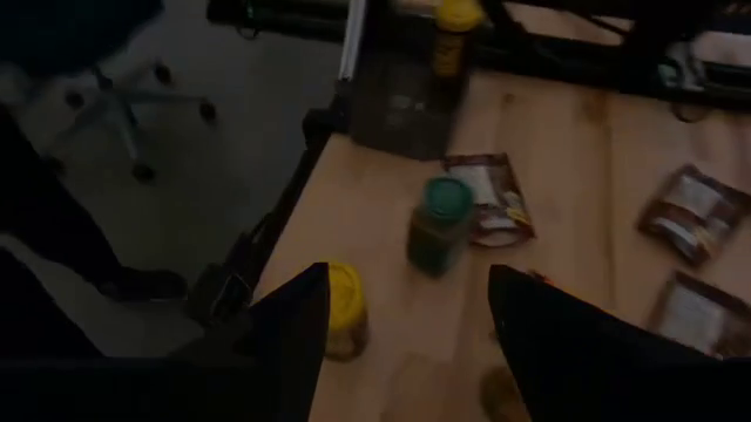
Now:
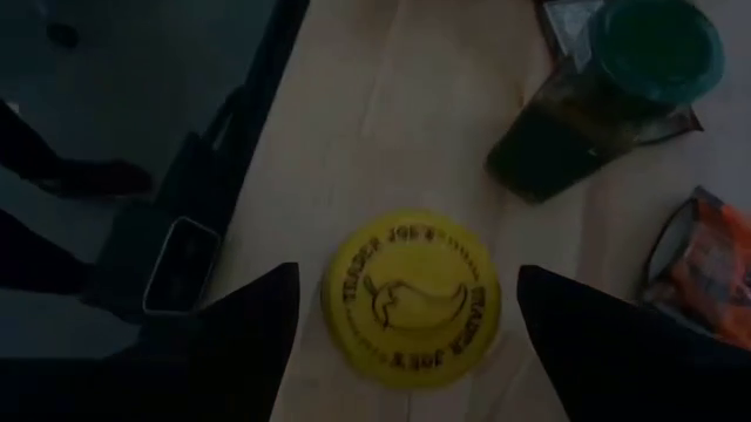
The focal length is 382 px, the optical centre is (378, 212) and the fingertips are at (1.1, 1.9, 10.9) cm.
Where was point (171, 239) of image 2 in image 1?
[228, 283]
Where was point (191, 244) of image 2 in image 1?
[236, 290]
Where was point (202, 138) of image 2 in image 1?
[247, 236]
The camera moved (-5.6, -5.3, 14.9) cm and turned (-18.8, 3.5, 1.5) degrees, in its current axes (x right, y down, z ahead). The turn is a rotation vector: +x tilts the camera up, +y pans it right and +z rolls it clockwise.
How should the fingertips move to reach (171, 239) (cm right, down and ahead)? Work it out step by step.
Match in image 1: (228, 283)
Lens distortion: small
Corrected for the turn = (228, 283) rotated by (18.8, -3.5, -1.5) degrees = (202, 161)
Parallax in y = 161 − 239 = -78 px
Pixels from centre = 161 − 212 = -51 px
Depth = (focal length × move down − pixels from centre × move ahead) ÷ parallax = (382 × (-5.3) − (-51) × 14.9) ÷ (-78) = (-2024.6 − (-759.9)) ÷ (-78) = -1264.7 ÷ (-78) = 16.2 cm
Right of the camera = (x − centre x) × depth ÷ focal length = (171 − 378) × 16.2 ÷ 382 = -8.8 cm
Down from the camera = (y − centre y) × depth ÷ focal length = (239 − 212) × 16.2 ÷ 382 = 1.1 cm
Offset = (right, down, depth) − fingertips = (-8.8, 1.1, 16.2) − (1.1, 1.9, 10.9) = (-9.9, -0.8, 5.3) cm
If I closed now, would that point be between the fingertips? no
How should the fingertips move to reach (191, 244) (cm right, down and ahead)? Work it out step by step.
Match in image 1: (236, 290)
Lens distortion: small
Corrected for the turn = (236, 290) rotated by (18.8, -3.5, -1.5) degrees = (211, 168)
Parallax in y = 168 − 244 = -76 px
Pixels from centre = 168 − 212 = -44 px
Depth = (focal length × move down − pixels from centre × move ahead) ÷ parallax = (382 × (-5.3) − (-44) × 14.9) ÷ (-76) = (-2024.6 − (-655.6)) ÷ (-76) = -1369 ÷ (-76) = 18.0 cm
Right of the camera = (x − centre x) × depth ÷ focal length = (191 − 378) × 18.0 ÷ 382 = -8.8 cm
Down from the camera = (y − centre y) × depth ÷ focal length = (244 − 212) × 18.0 ÷ 382 = 1.5 cm
Offset = (right, down, depth) − fingertips = (-8.8, 1.5, 18.0) − (1.1, 1.9, 10.9) = (-9.9, -0.4, 7.1) cm
If I closed now, would that point be between the fingertips? no
